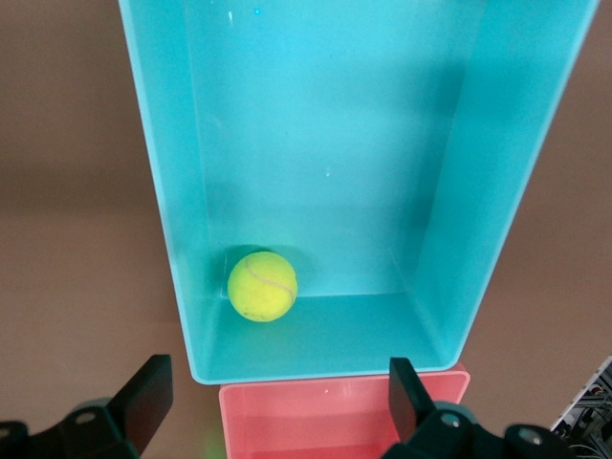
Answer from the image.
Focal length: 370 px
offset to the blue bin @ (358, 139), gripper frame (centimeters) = 5.5 right, 12.0 up and 17.0 forward
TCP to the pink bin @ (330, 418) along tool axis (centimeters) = 34.0
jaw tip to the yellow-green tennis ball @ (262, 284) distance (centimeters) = 16.0
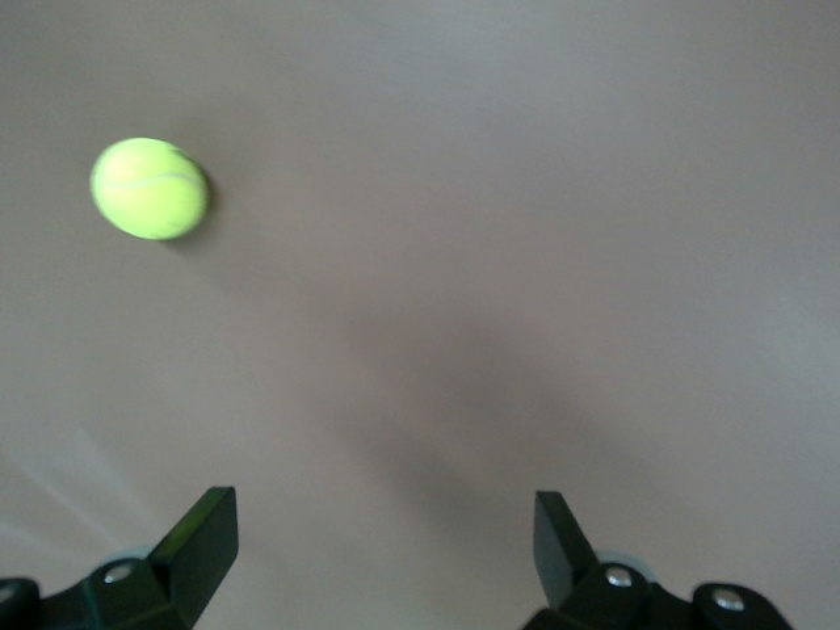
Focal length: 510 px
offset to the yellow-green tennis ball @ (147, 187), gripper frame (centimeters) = 17.0 left, 12.5 up and 18.8 forward
